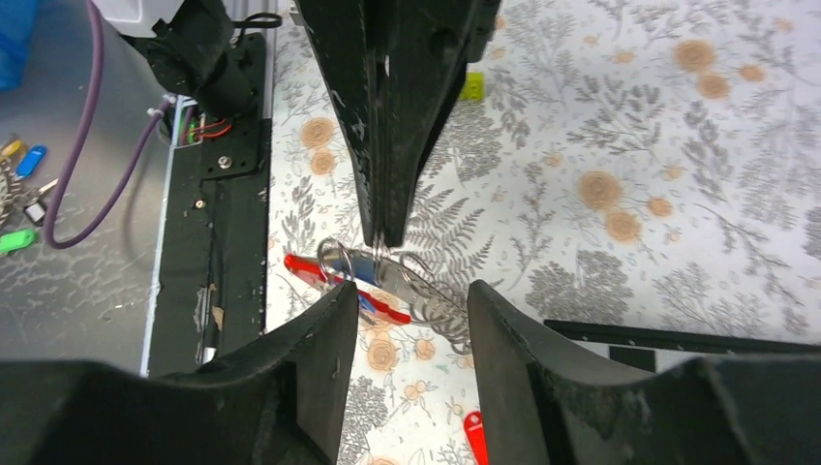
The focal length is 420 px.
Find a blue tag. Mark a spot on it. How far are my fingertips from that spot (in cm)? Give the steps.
Where the fingertips would meet: pixel (412, 288), depth ~ 14.9 cm
Blue tag: pixel (26, 167), depth ~ 52.1 cm
Forward = object depth - fingertip depth = 52.1 - 14.9 = 37.2 cm
Right of the fingertips ~ -48.7 cm
Down from the fingertips ~ -10.7 cm
Distance = sqrt(forward**2 + right**2 + down**2) = sqrt(37.2**2 + (-48.7)**2 + (-10.7)**2) = 62.2 cm
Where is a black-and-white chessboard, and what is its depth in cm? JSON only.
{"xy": [651, 349], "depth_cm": 32.7}
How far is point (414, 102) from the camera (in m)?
0.123
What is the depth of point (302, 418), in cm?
7.8
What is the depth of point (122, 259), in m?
0.458
